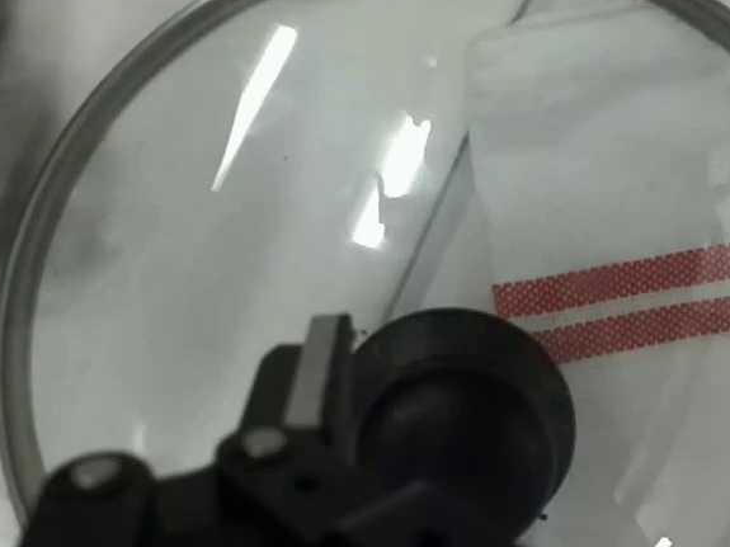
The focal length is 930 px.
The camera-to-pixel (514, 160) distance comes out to 24.8 cm.
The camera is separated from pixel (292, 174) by 25.4 cm.
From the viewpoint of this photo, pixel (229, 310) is 26.2 cm away.
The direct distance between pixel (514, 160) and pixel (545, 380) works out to 6.4 cm.
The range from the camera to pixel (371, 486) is 10.8 cm.
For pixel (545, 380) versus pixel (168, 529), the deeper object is pixel (545, 380).
